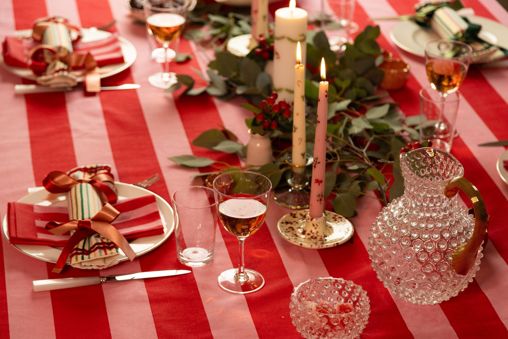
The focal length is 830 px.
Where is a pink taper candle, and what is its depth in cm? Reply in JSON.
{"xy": [319, 149], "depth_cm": 119.2}
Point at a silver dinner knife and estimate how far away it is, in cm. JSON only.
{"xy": [100, 280], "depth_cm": 116.5}
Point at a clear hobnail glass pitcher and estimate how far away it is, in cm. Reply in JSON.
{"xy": [429, 231], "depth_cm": 107.1}
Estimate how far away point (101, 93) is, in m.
1.68
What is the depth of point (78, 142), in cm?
151.6
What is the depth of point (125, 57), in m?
1.78
